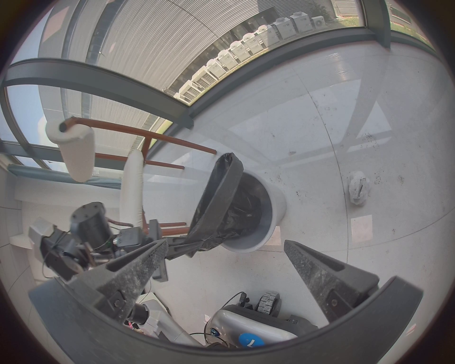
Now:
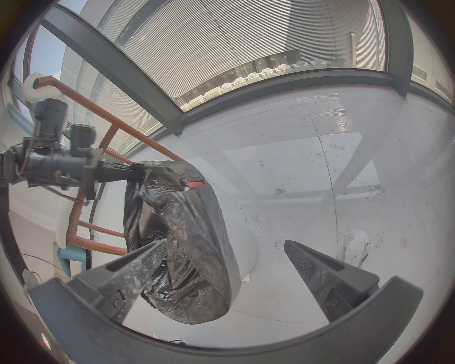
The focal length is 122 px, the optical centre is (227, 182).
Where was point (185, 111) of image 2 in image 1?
[190, 105]
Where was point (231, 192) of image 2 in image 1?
[255, 162]
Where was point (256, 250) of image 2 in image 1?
[284, 201]
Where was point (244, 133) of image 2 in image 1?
[251, 112]
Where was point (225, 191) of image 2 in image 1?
[249, 163]
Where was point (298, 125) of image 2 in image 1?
[295, 96]
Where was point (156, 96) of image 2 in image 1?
[161, 100]
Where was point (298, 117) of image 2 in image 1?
[293, 88]
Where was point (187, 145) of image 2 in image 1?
[202, 135]
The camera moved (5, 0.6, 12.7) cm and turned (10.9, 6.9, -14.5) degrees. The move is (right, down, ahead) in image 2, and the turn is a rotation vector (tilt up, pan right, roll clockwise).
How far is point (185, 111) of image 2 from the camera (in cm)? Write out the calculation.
In image 1: (190, 105)
Lens distortion: too large to triangulate
Depth by eye ≈ 81.2 cm
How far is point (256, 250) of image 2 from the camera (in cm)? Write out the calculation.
In image 1: (284, 201)
Lens distortion: too large to triangulate
Depth by eye ≈ 33.4 cm
